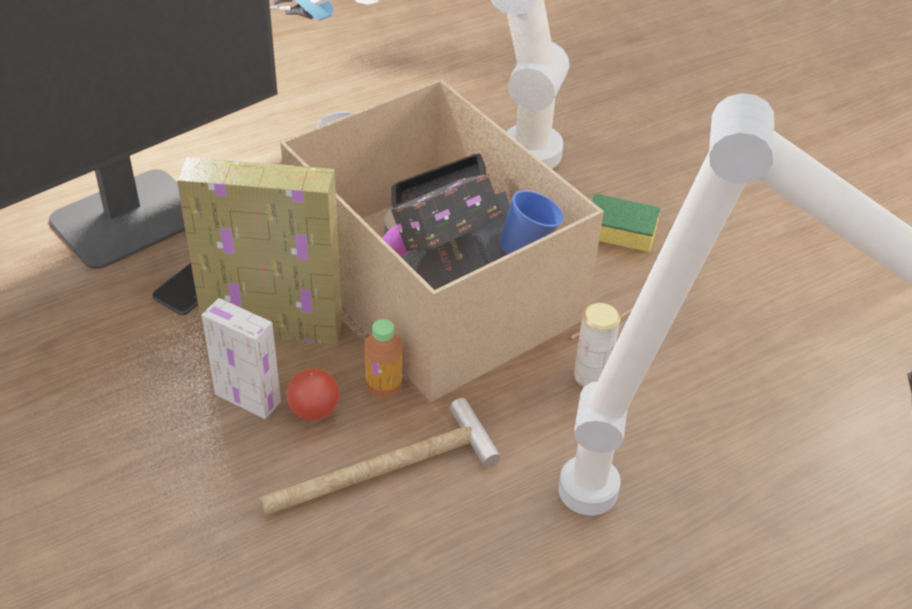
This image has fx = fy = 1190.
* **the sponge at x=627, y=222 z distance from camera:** 1.97 m
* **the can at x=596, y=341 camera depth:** 1.69 m
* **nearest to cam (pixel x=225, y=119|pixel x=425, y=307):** pixel x=425, y=307
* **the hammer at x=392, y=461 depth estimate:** 1.63 m
